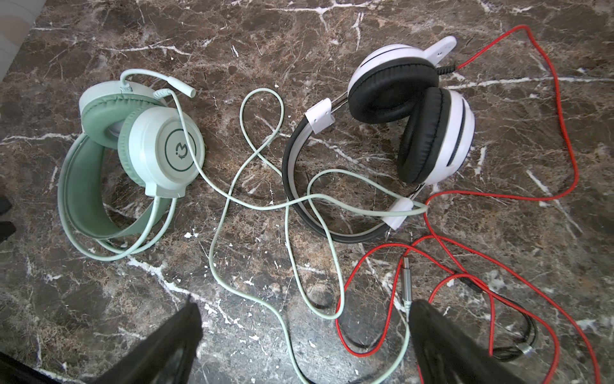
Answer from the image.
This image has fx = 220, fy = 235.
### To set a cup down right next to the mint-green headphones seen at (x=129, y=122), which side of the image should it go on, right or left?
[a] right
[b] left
[b] left

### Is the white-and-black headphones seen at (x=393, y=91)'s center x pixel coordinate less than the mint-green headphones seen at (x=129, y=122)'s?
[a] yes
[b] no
[b] no

